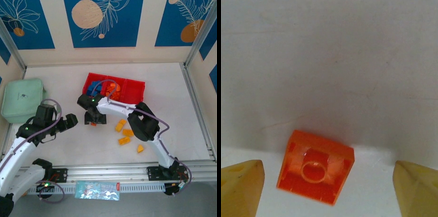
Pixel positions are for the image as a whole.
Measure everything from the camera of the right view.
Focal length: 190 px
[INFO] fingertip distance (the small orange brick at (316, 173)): 7 mm.
